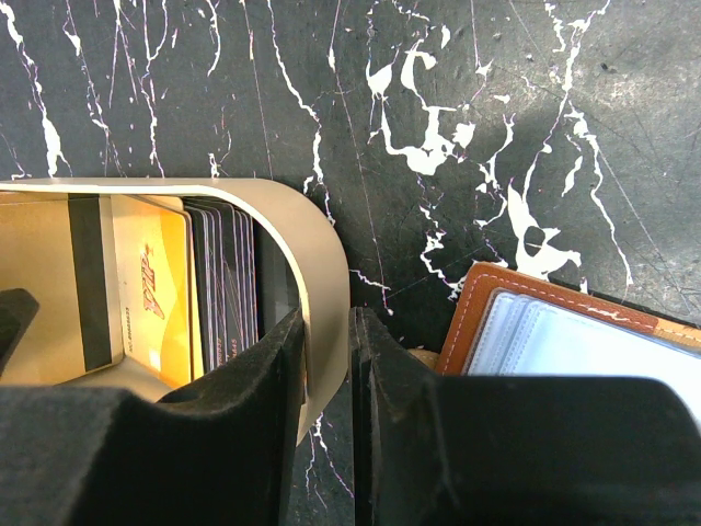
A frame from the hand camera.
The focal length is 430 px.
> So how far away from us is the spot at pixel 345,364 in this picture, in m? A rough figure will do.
0.17 meters
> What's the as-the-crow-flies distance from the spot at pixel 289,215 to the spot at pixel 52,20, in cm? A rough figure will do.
16 centimeters
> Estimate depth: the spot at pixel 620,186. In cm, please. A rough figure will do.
13 centimeters
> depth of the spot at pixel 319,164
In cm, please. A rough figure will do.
16 centimeters
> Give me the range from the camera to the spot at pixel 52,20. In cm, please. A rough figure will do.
19 centimeters
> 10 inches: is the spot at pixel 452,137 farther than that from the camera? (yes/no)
no
